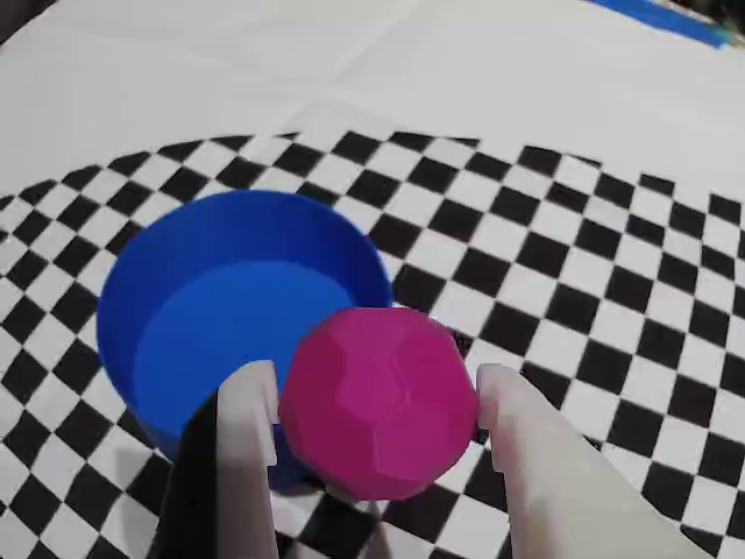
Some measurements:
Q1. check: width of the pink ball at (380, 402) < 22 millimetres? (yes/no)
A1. No

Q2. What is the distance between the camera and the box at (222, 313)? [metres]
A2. 0.241 metres

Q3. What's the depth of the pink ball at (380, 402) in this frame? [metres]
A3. 0.109 metres

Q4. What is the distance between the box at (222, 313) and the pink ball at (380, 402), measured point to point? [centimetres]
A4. 14.9 centimetres

